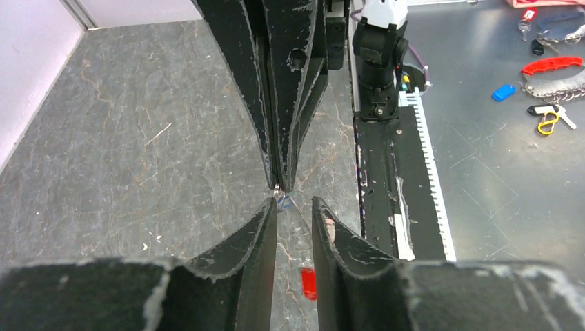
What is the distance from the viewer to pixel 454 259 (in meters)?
0.43

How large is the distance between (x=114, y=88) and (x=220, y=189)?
396mm

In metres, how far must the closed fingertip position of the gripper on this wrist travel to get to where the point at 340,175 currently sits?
0.37

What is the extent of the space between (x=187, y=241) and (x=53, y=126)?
0.44 meters

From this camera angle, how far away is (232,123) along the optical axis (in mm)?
594

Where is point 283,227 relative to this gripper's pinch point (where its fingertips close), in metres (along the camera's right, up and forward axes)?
(-0.019, -0.080, 0.328)

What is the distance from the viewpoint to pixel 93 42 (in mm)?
782

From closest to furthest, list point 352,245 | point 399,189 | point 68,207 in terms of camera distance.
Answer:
point 352,245, point 399,189, point 68,207

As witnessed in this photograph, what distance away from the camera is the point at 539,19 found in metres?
0.65

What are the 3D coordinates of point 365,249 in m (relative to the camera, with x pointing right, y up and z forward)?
(0.020, -0.024, 0.086)

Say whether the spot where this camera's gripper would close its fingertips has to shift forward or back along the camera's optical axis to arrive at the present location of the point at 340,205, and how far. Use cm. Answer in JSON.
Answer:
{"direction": "forward", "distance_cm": 33.7}

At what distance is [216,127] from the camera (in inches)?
23.38

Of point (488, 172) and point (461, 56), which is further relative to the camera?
point (461, 56)

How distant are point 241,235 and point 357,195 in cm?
41.2

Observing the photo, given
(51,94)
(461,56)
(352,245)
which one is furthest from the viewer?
(51,94)

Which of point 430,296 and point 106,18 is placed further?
point 106,18

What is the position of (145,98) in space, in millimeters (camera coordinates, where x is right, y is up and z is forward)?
(-335, 151, 656)

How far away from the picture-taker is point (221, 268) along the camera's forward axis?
0.234 ft

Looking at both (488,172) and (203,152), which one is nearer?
(488,172)

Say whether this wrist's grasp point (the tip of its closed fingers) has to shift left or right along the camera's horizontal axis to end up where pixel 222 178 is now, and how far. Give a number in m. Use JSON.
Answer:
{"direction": "left", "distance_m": 0.132}

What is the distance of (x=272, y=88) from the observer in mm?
140

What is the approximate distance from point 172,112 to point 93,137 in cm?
16.9

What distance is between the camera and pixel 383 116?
552mm

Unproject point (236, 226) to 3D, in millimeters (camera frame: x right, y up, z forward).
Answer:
(-98, -98, 486)

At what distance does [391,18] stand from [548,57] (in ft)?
1.28

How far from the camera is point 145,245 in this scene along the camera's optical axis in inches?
19.09
